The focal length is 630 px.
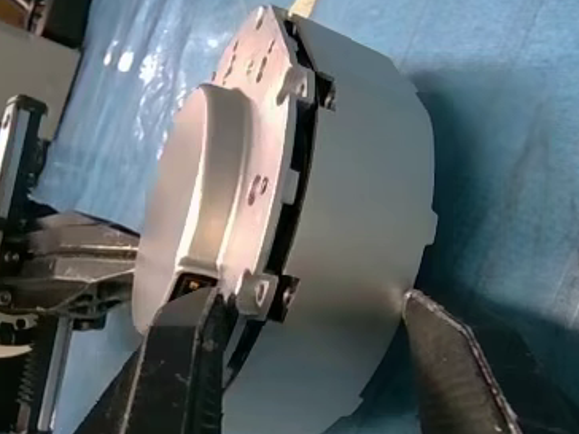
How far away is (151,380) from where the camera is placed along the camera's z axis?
0.07 metres

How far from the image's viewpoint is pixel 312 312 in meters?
0.10

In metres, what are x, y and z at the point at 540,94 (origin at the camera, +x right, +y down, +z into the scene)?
(0.043, -0.021, 0.112)

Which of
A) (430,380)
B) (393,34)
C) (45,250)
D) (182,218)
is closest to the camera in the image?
(430,380)

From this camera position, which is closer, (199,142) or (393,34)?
(199,142)

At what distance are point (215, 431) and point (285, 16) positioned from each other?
7.8cm

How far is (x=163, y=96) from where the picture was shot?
1.137 feet

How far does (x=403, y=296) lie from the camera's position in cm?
9.9

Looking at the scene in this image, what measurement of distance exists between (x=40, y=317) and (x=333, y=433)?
120 mm

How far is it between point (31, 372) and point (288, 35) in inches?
6.12

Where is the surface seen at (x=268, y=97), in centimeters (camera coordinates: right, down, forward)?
(-0.4, -2.0, 10.7)

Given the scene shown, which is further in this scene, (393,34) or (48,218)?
(48,218)

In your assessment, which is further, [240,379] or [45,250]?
[45,250]

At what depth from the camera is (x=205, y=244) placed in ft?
0.34

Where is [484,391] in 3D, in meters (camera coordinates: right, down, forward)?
(0.021, 0.019, 0.070)

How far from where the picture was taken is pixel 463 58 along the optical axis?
0.13 m

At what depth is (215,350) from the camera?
0.08 m

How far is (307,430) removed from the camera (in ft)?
0.36

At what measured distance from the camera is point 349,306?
0.321ft

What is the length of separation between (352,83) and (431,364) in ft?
0.15

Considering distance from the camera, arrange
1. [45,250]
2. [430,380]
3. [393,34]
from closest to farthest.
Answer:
[430,380] < [393,34] < [45,250]

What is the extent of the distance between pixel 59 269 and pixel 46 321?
4.0cm
